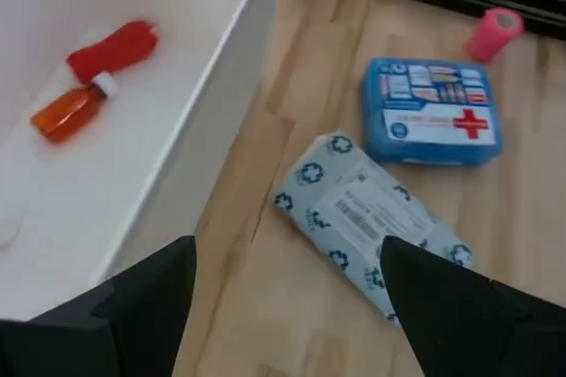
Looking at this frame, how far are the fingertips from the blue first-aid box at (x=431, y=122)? 40.3 cm in a straight line.
